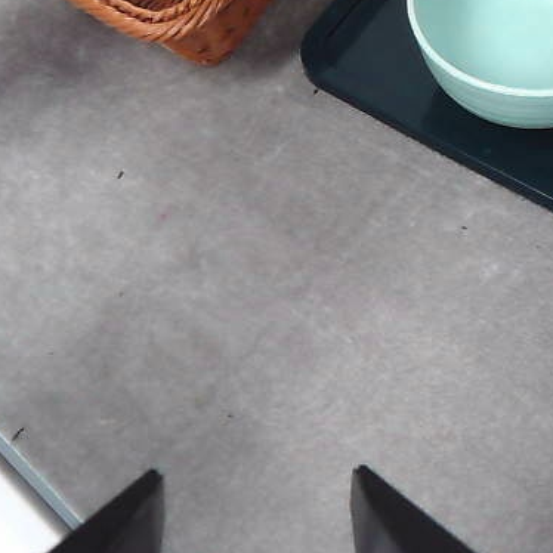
For this frame, decide whether the end effector is aligned with the wicker basket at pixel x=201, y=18 to within 5 centimetres. Answer yes or no. No.
how far ahead of the gripper tips is the teal bowl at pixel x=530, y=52 along its axis It's 25.9 centimetres.
left or right for the teal bowl Right.
Does the hand have to go higher or lower in its camera image to point at the teal bowl? In the picture, up.
What is the depth gap between the gripper fingertips and the wicker basket, along the approach direction only? About 26.5 centimetres.
